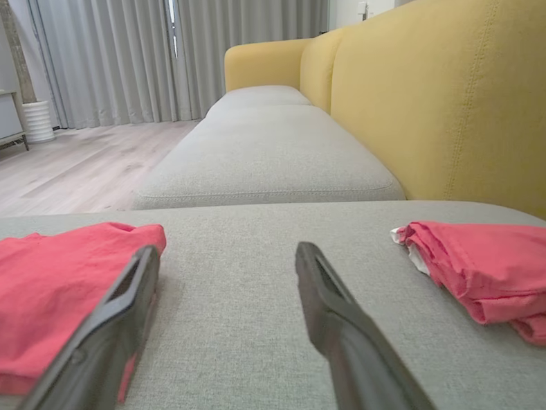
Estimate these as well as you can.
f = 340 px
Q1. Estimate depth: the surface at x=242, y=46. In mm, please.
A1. 2722 millimeters

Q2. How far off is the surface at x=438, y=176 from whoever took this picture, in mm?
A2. 639 millimeters

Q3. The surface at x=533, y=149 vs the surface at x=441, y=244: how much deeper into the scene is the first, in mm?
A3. 292 millimeters

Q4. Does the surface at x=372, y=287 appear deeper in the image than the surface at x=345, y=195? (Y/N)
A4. N

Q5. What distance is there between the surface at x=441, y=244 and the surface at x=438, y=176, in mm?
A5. 390 millimeters

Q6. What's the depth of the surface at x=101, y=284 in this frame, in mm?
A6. 224 millimeters

